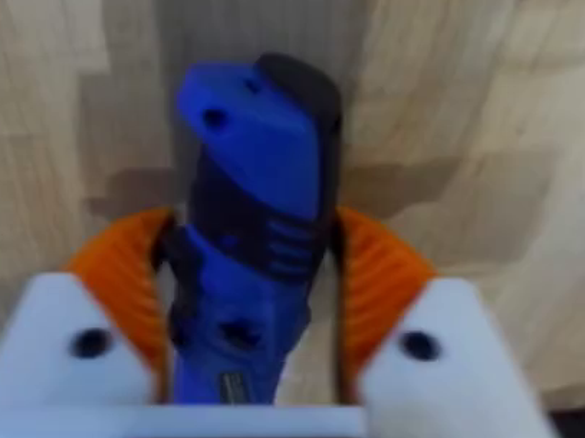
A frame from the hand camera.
**Question:** Which is closer to where the photo was taken from, point (x=91, y=379) or point (x=559, y=135)? Return JSON.
**Answer:** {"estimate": "point (x=91, y=379)"}

**Question:** Which one is closer up, point (x=39, y=98) or point (x=86, y=385)? Return JSON.
**Answer:** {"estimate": "point (x=86, y=385)"}

**Question:** Not the pixel distance, the real one: how far is point (x=559, y=135) from point (x=564, y=127) (cm)? Return JSON.
**Answer:** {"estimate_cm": 0.4}

**Question:** Which object lies further away from the lens, point (x=564, y=127) or point (x=81, y=352)? Return JSON.
**Answer:** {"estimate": "point (x=564, y=127)"}

**Question:** How far is point (x=367, y=167) from me, looking through this camera (cm)? Return JSON.
**Answer:** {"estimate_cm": 18.7}

